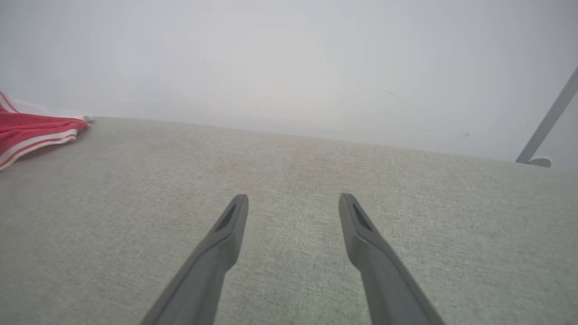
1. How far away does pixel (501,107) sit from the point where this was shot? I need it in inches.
13.9 in.
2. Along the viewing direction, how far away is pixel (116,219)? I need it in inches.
7.8 in.
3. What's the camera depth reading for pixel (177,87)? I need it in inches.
19.1 in.
